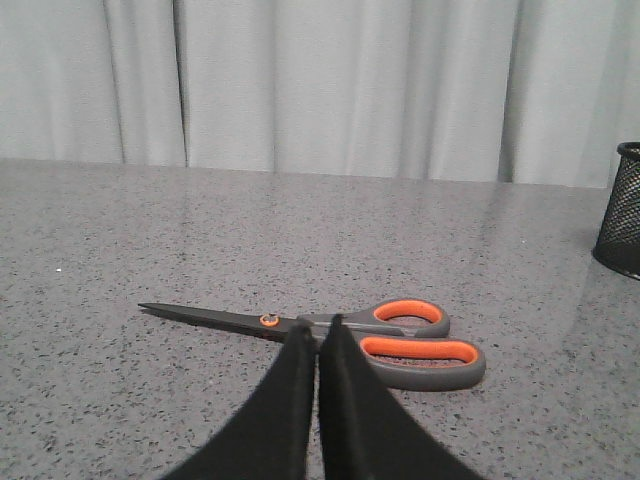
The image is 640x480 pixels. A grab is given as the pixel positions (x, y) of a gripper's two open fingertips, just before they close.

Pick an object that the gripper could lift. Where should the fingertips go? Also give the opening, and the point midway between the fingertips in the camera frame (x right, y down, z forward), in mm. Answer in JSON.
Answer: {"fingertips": [[199, 338], [220, 307]], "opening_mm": 34, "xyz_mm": [-65, 60, 292]}

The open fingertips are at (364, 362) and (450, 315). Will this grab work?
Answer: Yes

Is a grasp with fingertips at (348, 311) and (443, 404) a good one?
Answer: Yes

